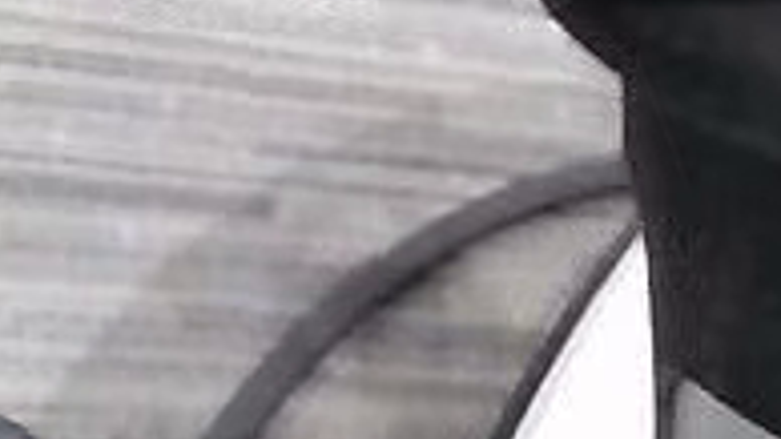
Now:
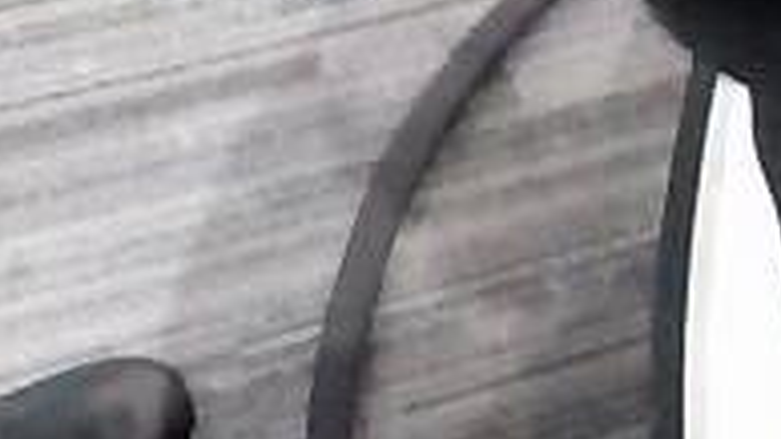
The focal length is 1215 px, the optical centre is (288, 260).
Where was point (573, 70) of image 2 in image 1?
[506, 293]
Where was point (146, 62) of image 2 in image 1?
[115, 153]
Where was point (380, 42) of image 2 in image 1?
[338, 207]
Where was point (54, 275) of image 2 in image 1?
out of view
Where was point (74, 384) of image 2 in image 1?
out of view
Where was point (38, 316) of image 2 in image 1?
out of view
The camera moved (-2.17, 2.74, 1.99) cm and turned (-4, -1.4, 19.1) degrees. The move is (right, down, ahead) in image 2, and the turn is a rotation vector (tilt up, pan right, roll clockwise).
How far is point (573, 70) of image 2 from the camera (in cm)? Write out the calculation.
Same point in image 1: (506, 293)
Lens distortion: small
Corrected for the turn = (506, 293) rotated by (4, 1.4, -19.1) degrees = (522, 131)
Shift in y = 131 − 70 = 61 px
Pixels from centre = 131 − 260 = -129 px
Depth = (focal length × move down − pixels from centre × move ahead) / shift = (1215 × 2.74 − (-129) × 1.99) / 61 = (3329.1 − (-256.71)) / 61 = 3585.81 / 61 = 58.8 cm
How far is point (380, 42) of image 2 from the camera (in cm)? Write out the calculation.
Same point in image 1: (338, 207)
Lens distortion: small
Corrected for the turn = (338, 207) rotated by (4, 1.4, -19.1) degrees = (333, 105)
Shift in y = 105 − 42 = 63 px
Pixels from centre = 105 − 260 = -155 px
Depth = (focal length × move down − pixels from centre × move ahead) / shift = (1215 × 2.74 − (-155) × 1.99) / 63 = (3329.1 − (-308.45)) / 63 = 3637.55 / 63 = 57.7 cm
